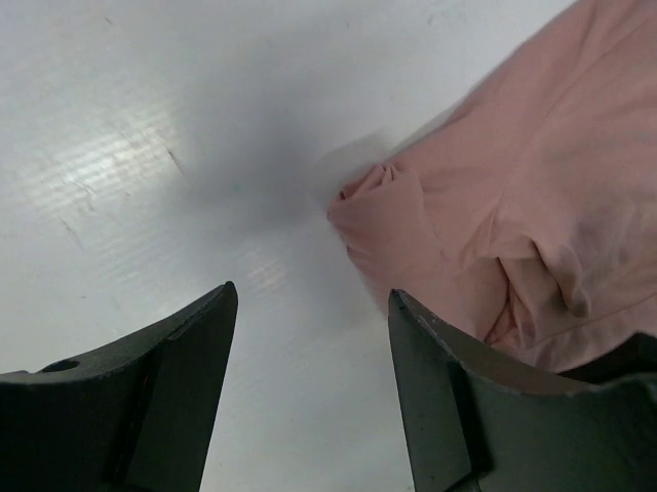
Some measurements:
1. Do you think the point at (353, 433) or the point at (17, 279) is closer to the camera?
The point at (17, 279)
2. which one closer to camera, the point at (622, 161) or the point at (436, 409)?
The point at (436, 409)
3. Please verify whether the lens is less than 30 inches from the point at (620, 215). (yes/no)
Yes
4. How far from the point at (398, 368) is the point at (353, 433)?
7.3 inches
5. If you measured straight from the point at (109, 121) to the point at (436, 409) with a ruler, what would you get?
7.8 inches
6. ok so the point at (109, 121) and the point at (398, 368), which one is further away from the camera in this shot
The point at (109, 121)
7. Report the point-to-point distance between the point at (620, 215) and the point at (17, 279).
15.0 inches
